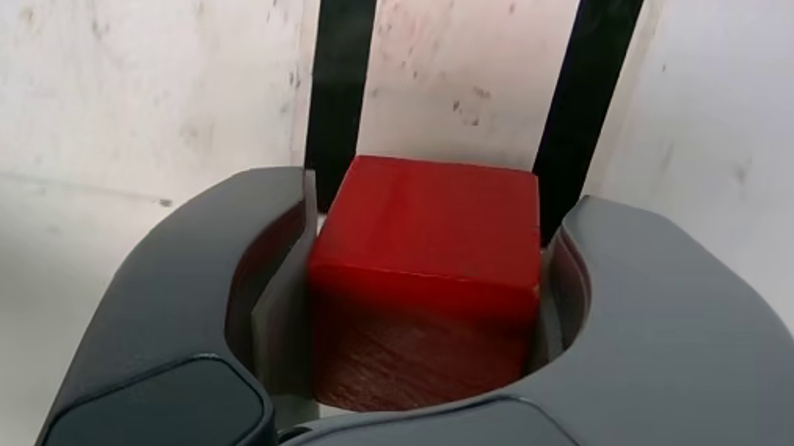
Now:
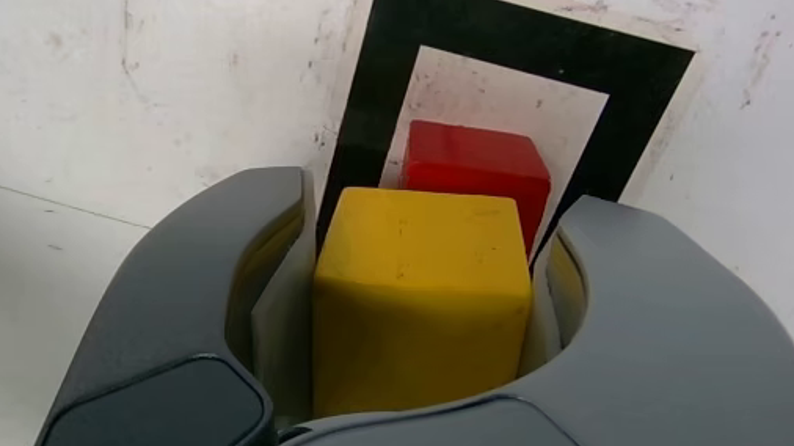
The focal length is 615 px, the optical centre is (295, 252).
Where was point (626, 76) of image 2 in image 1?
out of view
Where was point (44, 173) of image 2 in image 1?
[32, 153]
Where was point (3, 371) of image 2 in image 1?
[17, 367]
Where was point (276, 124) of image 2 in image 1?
[250, 69]
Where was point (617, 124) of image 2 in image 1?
[597, 19]
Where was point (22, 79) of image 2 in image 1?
[1, 58]
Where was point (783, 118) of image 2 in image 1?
out of view
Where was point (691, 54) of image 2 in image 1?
out of view
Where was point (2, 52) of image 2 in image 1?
out of view
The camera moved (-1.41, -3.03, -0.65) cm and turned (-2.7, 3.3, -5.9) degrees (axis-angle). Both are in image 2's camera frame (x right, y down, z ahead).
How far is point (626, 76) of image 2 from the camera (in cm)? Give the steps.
Match in image 1: out of view, so can't triangulate
Depth ~ 18.8 cm
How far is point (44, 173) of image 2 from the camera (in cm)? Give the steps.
Match in image 1: (32, 153)
Lens distortion: small
Corrected for the turn = (32, 153) rotated by (2.7, -3.3, 5.9) degrees = (0, 91)
Shift in y = 91 - 173 = -82 px
Pixels from centre = 91 - 252 = -161 px
Depth = (focal length * move down - pixels from centre * move ahead) / shift = (615 * (-3.03) - (-161) * (-0.65)) / (-82) = (-1863.45 - 104.65) / (-82) = -1968.1 / (-82) = 24.0 cm
